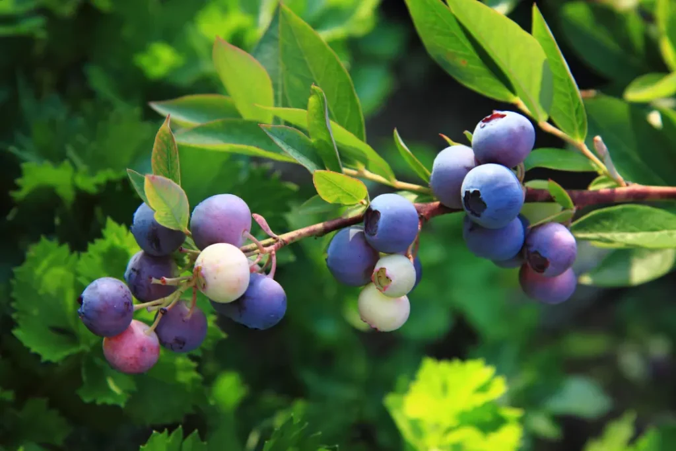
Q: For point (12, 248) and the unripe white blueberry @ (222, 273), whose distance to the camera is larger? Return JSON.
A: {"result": "point (12, 248)"}
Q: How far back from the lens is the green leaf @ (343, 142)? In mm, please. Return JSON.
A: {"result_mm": 225}
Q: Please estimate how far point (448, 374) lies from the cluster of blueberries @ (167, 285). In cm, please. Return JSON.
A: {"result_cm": 11.9}
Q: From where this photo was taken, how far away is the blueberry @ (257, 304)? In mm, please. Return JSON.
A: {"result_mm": 200}
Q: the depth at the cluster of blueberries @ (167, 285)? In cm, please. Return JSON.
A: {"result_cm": 20.9}
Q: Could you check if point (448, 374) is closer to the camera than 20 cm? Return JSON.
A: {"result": false}
